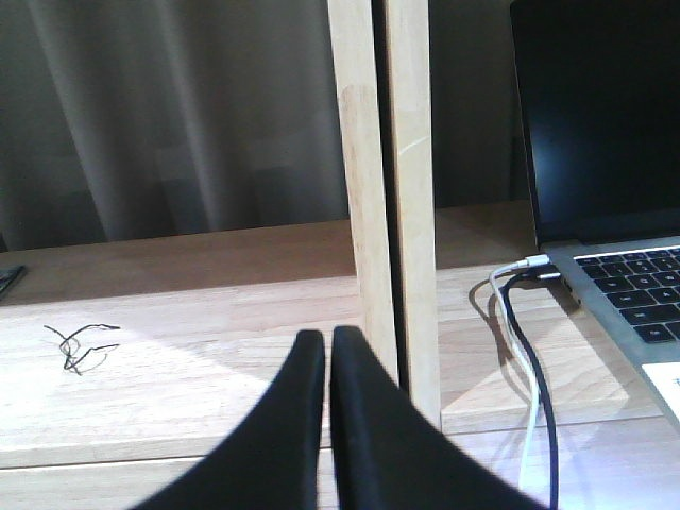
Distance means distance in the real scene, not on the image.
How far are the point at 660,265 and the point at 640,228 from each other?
0.056m

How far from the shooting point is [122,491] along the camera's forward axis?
348 millimetres

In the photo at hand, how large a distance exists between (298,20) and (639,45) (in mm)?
338

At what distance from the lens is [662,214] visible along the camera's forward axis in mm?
457

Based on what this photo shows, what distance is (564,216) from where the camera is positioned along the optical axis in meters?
0.461

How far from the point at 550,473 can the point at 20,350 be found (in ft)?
1.328

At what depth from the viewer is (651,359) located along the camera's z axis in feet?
1.070

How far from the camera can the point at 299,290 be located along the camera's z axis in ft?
1.524

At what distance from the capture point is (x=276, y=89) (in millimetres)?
625

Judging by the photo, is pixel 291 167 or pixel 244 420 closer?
pixel 244 420

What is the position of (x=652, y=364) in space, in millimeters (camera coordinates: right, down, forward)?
(199, 81, 322)

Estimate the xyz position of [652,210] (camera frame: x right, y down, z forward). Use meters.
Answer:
(0.282, -0.018, 0.458)

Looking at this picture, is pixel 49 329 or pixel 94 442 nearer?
pixel 94 442

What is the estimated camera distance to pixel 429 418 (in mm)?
325

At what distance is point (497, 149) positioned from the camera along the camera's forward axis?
623mm

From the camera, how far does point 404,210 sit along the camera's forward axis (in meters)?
0.265

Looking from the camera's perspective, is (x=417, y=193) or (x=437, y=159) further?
(x=437, y=159)

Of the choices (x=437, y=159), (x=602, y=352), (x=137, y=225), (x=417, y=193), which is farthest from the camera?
(x=137, y=225)

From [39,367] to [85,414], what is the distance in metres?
0.082

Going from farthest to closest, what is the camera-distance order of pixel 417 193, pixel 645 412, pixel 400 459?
pixel 645 412 → pixel 417 193 → pixel 400 459

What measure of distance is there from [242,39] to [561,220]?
0.391 m

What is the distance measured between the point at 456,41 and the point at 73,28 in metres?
0.415

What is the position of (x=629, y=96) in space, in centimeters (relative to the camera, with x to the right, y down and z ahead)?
(26.1, -11.7, 45.6)
